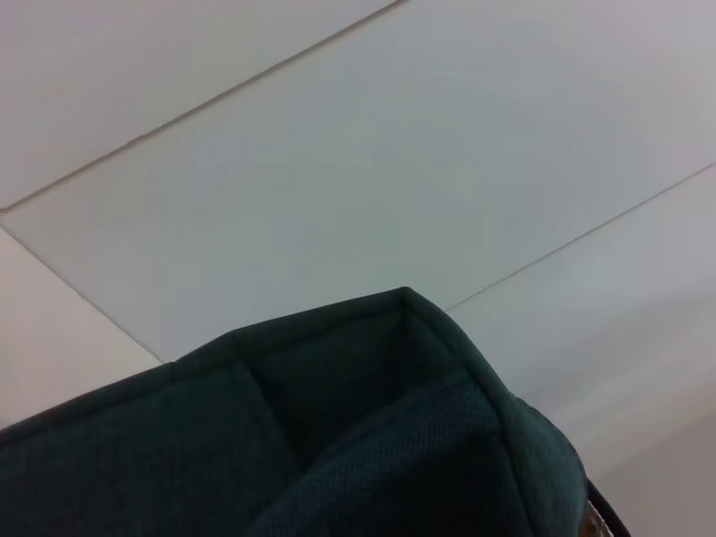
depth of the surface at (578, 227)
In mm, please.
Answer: Maybe 706 mm.
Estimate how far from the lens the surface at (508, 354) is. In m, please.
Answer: It's about 0.867 m away.
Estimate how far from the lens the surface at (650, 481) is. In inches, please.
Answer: 64.3 in from the camera.
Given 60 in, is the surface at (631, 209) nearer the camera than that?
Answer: yep
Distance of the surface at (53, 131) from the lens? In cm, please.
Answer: Close to 38.4 cm.
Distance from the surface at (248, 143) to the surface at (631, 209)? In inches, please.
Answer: About 18.0 in apart.
